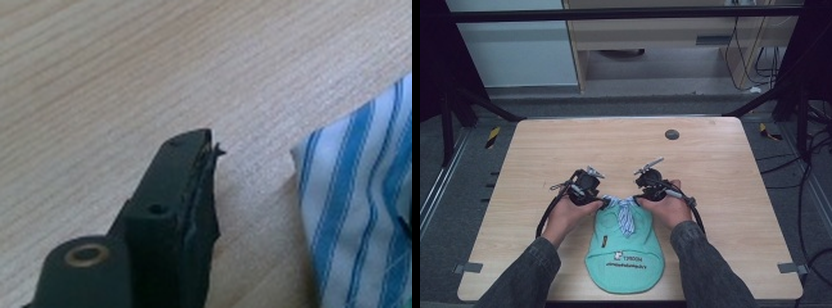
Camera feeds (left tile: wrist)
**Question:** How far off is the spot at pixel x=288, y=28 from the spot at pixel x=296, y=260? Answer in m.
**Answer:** 0.060 m

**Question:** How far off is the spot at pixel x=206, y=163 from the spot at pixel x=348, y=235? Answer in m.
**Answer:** 0.029 m

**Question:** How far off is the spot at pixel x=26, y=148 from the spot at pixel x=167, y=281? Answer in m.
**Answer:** 0.070 m

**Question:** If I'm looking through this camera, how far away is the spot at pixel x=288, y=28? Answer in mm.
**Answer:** 131 mm

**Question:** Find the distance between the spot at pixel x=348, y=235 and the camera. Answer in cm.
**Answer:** 8.7 cm

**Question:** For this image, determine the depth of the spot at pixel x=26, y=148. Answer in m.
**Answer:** 0.128 m

